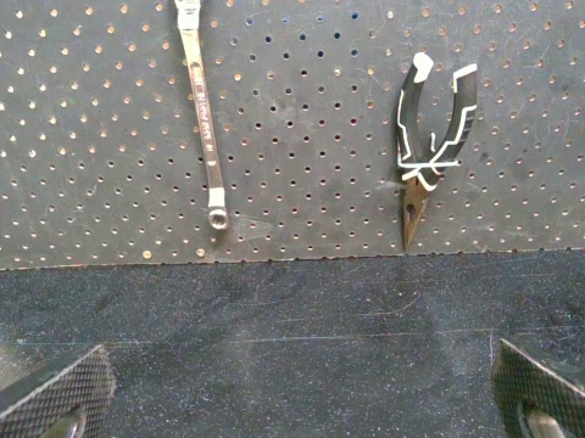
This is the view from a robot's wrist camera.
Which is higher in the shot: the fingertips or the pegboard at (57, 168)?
the pegboard at (57, 168)
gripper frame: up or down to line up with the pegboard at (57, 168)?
down
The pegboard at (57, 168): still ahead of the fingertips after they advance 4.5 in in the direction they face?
yes
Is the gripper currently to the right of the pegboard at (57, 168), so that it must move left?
yes
